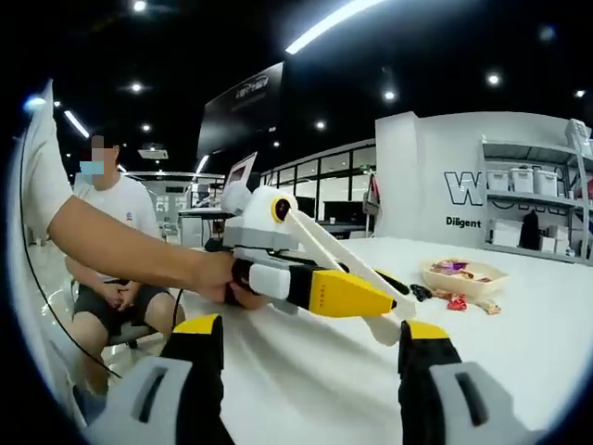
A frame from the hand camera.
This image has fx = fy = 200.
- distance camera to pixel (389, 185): 253.6 centimetres
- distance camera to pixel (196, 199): 485.9 centimetres
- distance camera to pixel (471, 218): 185.4 centimetres
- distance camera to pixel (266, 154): 481.1 centimetres
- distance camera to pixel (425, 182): 233.4 centimetres
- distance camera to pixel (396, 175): 244.9 centimetres
